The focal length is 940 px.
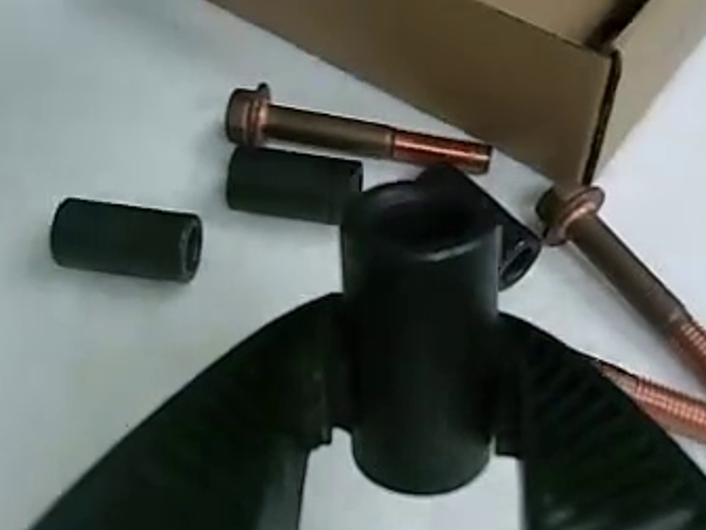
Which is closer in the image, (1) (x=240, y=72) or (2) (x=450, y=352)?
(2) (x=450, y=352)

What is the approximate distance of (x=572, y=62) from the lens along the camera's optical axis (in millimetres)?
254

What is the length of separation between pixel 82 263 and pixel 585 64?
0.14 m

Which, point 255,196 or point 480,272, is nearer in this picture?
point 480,272

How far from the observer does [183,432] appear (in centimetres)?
11.2

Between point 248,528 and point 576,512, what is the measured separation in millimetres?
32

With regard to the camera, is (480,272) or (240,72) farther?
(240,72)

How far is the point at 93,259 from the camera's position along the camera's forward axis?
0.807ft

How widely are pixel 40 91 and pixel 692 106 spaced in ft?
0.66

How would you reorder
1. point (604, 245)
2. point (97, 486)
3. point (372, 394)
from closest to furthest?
point (97, 486) < point (372, 394) < point (604, 245)

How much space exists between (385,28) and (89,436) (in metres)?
0.14

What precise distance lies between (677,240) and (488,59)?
7.6 centimetres

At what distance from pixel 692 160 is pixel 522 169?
52mm

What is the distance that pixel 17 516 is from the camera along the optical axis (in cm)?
22.0

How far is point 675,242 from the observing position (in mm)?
262

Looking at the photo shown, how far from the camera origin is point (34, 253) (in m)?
0.26

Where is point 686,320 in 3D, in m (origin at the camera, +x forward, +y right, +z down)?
(0.239, 0.086, 0.015)

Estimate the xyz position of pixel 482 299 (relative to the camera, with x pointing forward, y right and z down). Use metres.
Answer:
(0.126, 0.017, 0.005)

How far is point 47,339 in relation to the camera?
0.24 metres

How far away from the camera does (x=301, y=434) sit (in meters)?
0.12

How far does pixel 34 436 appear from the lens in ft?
0.75

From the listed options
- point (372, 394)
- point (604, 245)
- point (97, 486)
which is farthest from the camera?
point (604, 245)

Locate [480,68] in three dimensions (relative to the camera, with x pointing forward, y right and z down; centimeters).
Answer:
(27.7, 3.8, -5.9)
